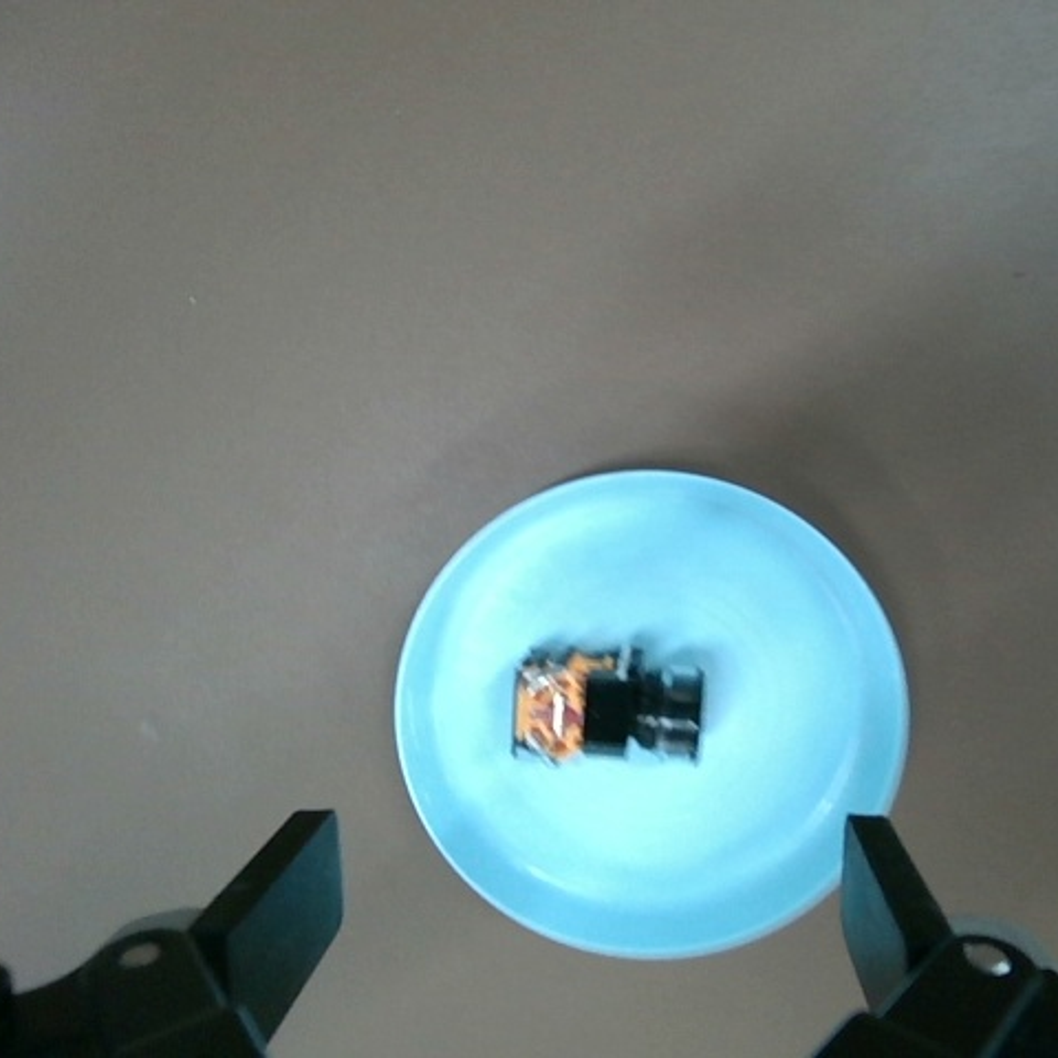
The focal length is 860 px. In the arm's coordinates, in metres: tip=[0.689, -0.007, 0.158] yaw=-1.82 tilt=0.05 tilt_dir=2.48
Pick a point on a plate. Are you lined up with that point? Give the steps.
Plate: pixel (660, 862)
Going straight down, the gripper lands at: (622, 661)
Offset right in the image ≈ 0.012 m
Offset up in the image ≈ -0.086 m
Image right, in the arm's axes = (cos(yaw), sin(yaw)) = (cos(-1.82), sin(-1.82)) = (-0.247, -0.969)
Image up, in the arm's axes = (-sin(yaw), cos(yaw)) = (0.969, -0.247)
Move = offset right × image right + offset up × image up = 0.012 × (-0.247, -0.969) + (-0.086) × (0.969, -0.247) = (-0.086, 0.010) m
Target = tip + move = (0.689, -0.007) + (-0.086, 0.010) = (0.603, 0.003) m
Distance to move = √((-0.086)² + 0.010²) = 0.087 m
Lined up (within 0.02 m)? 0.087 ≥ 0.02, so no
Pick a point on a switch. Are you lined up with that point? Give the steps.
Switch: pixel (605, 706)
Going straight down, the gripper lands at: (622, 661)
Offset right in the image ≈ -0.007 m
Offset up in the image ≈ -0.014 m
Image right, in the arm's axes = (cos(yaw), sin(yaw)) = (cos(-1.82), sin(-1.82)) = (-0.247, -0.969)
Image up, in the arm's axes = (-sin(yaw), cos(yaw)) = (0.969, -0.247)
Move = offset right × image right + offset up × image up = -0.007 × (-0.247, -0.969) + (-0.014) × (0.969, -0.247) = (-0.012, 0.010) m
Target = tip + move = (0.689, -0.007) + (-0.012, 0.010) = (0.677, 0.003) m
Distance to move = √((-0.012)² + 0.010²) = 0.016 m
Lined up (within 0.02 m)? 0.016 < 0.02, so yes
